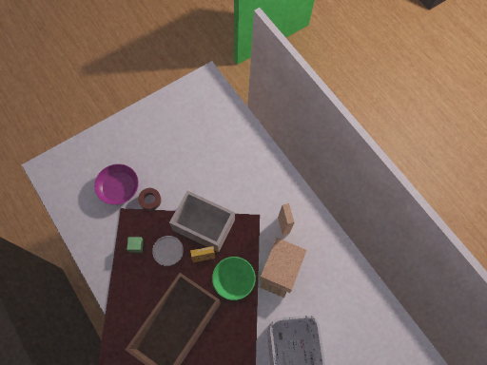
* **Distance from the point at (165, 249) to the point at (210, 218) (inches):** 6 inches
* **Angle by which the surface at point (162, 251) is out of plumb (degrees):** 90°
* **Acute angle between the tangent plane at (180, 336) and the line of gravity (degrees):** 90°
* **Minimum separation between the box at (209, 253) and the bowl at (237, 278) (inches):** 1 inch
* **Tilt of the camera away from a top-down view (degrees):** 21°
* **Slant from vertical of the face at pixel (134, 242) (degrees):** 90°
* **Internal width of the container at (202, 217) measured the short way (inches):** 3 inches
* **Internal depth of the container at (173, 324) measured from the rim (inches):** 4 inches
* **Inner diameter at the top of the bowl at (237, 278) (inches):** 4 inches
